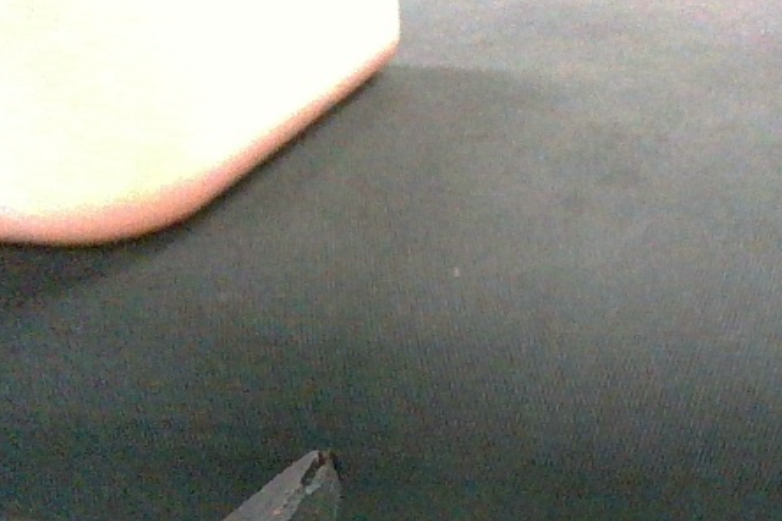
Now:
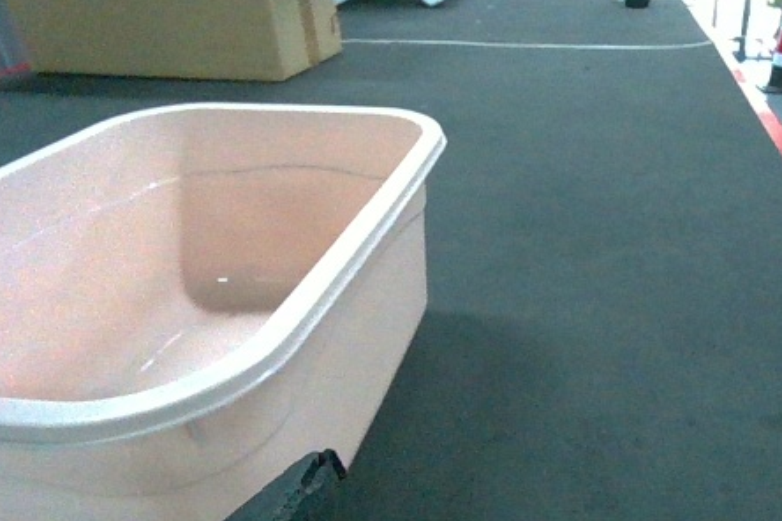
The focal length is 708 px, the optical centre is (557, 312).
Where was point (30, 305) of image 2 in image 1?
out of view
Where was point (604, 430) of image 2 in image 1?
[619, 130]
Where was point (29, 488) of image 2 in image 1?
out of view
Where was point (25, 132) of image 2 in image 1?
out of view
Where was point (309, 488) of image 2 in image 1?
on the gripper
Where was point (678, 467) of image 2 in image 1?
[716, 152]
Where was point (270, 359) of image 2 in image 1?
out of view
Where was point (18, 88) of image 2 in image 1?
out of view
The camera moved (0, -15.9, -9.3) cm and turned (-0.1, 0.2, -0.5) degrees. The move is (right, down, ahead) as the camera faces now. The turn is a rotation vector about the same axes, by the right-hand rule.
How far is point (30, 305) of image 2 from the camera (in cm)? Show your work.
Same point in image 1: out of view, so can't triangulate
Estimated depth ≈ 39.6 cm
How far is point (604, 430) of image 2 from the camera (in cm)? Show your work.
Same point in image 1: (619, 130)
Lens distortion: small
Corrected for the turn = (619, 130) rotated by (0.1, -0.2, 0.5) degrees = (618, 129)
Parallax in y = 129 - 430 = -301 px
Pixels from centre = 129 - 312 = -183 px
Depth = (focal length × move down - pixels from centre × move ahead) / parallax = (708 × (-15.9) - (-183) × (-9.3)) / (-301) = (-11257.2 - 1701.9) / (-301) = -12959.1 / (-301) = 43.1 cm
